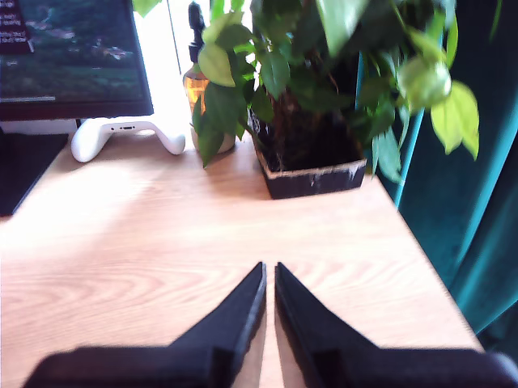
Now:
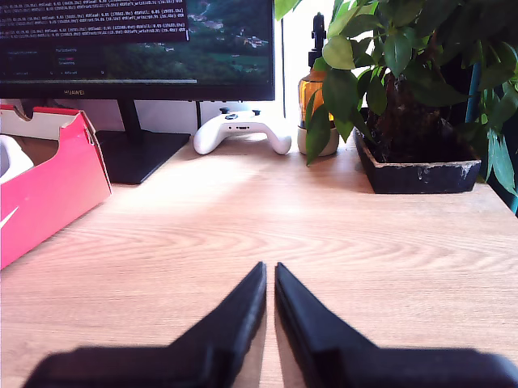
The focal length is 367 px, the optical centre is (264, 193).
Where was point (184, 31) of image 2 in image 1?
[24, 41]
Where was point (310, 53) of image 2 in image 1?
[190, 48]
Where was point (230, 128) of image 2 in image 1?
[113, 129]
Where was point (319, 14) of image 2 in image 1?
[194, 3]
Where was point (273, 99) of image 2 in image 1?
[151, 112]
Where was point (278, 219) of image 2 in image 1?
[175, 247]
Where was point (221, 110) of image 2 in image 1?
hidden
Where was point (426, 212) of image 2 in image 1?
[319, 219]
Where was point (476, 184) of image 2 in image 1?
[364, 178]
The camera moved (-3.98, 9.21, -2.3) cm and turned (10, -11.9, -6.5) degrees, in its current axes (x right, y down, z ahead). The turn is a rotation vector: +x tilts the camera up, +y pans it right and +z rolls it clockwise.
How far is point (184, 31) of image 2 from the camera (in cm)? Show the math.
Match in image 1: (24, 41)
Lens distortion: small
Without the rotation = (24, 41) rotated by (-10, 11.9, 6.5) degrees = (143, 104)
Disparity in y = 104 - 31 = 73 px
Pixels from centre = 104 - 193 = -89 px
Depth = (focal length · move down - pixels from centre · move ahead) / disparity = (367 · 9.21 - (-89) · (-2.3)) / 73 = (3380.07 - 204.7) / 73 = 3175.37 / 73 = 43.5 cm
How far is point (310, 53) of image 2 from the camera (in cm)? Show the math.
Match in image 1: (190, 48)
Lens distortion: small
Without the rotation = (190, 48) rotated by (-10, 11.9, 6.5) degrees = (281, 117)
Disparity in y = 117 - 53 = 64 px
Pixels from centre = 117 - 193 = -76 px
Depth = (focal length · move down - pixels from centre · move ahead) / disparity = (367 · 9.21 - (-76) · (-2.3)) / 64 = (3380.07 - 174.8) / 64 = 3205.27 / 64 = 50.1 cm
